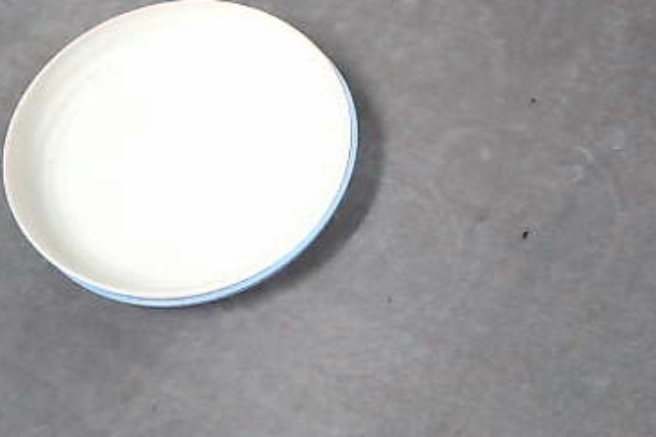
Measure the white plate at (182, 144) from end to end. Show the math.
Actual size ≈ 19.7 cm
Endpoints: (62, 269), (298, 32)
Size in the image = √((298 − 62)² + (269 − 32)²) = 334 px
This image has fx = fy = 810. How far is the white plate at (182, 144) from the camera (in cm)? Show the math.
Depth = focal length × actual size / size in the image = 810 × 19.7 / 334 = 47.8 cm
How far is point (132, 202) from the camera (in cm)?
47.7
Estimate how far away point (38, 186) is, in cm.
48.7
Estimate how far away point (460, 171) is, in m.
0.452
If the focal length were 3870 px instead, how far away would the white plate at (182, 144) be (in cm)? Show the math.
Depth = focal length × actual size / size in the image = 3870 × 19.7 / 334 = 228.3 cm
